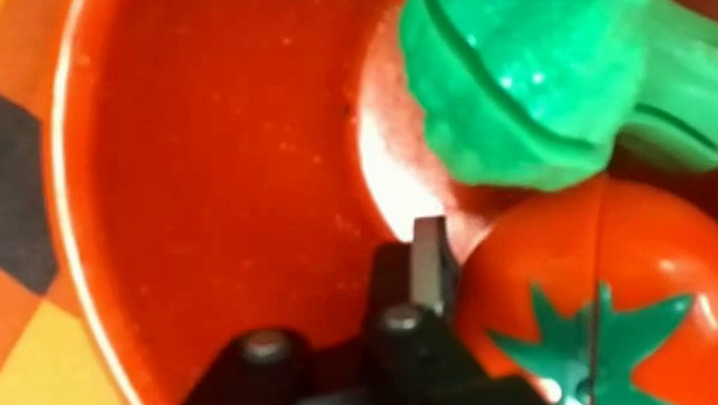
Prompt: Where along the depth axis is the red bowl located at (192, 76), counting from the camera?
Response: 7.0 in

Prompt: i need the depth for the spot at pixel (384, 221)
Response: 8.1 in

Prompt: Could you estimate how much farther the spot at pixel (393, 143) is from the camera than the spot at pixel (681, 105)?
Response: 1.8 in

Prompt: Can you tell me whether the spot at pixel (386, 287) or the spot at pixel (360, 242) is closer to the camera?
Response: The spot at pixel (386, 287)

Prompt: Distance of the spot at pixel (715, 124) from the lens?
Response: 6.1 in

